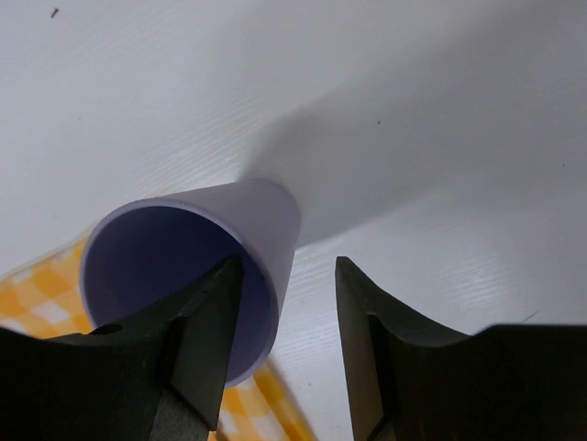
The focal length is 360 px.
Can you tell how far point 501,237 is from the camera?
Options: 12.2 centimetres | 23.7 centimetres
23.7 centimetres
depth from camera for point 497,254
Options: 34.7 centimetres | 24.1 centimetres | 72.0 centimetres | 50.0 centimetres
24.1 centimetres
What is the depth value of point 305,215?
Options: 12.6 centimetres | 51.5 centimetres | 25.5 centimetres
25.5 centimetres
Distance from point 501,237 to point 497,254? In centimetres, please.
1.2 centimetres
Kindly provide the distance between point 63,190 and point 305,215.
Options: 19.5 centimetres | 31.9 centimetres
19.5 centimetres
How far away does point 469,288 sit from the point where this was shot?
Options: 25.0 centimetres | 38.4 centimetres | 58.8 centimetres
25.0 centimetres
